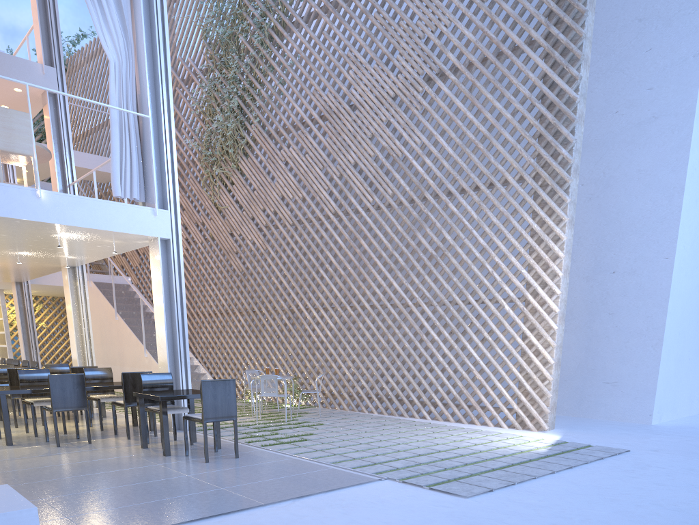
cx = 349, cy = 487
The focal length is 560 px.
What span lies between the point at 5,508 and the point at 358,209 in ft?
13.0

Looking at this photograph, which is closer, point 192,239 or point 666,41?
point 666,41

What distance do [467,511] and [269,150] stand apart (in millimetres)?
4603

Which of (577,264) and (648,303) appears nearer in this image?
(648,303)

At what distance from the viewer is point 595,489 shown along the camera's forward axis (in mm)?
2419

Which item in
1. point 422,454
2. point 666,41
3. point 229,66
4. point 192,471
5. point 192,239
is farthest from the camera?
point 192,239

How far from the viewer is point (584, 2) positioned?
3.38 meters

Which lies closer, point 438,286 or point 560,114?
point 560,114

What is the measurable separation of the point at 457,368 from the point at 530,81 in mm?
2527

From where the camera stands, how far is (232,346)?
19.8 feet

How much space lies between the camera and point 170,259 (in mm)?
3607

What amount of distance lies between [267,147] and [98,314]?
2.95m

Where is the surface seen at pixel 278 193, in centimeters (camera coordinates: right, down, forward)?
(-66, -273, 520)

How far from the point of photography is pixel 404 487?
243 cm

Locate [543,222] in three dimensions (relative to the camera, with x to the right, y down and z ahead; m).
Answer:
(1.30, -1.78, 3.77)

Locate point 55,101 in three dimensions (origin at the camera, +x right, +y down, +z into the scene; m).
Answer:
(-2.42, -3.18, 4.62)

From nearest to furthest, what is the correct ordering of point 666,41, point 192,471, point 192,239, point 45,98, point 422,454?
1. point 192,471
2. point 422,454
3. point 666,41
4. point 45,98
5. point 192,239

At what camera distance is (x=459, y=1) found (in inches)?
149

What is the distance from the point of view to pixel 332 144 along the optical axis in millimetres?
4683

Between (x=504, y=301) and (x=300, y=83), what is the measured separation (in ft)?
9.01

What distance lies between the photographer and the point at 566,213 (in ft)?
12.0

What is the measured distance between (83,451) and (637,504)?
2784 millimetres

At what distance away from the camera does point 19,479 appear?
8.17ft
